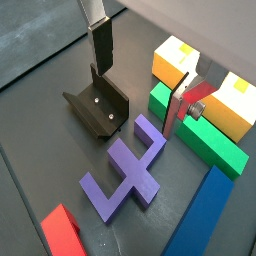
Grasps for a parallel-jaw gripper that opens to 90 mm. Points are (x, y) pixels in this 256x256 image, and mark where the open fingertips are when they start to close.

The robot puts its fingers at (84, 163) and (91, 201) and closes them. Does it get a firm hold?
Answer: No

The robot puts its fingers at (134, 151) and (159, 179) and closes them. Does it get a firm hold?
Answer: Yes

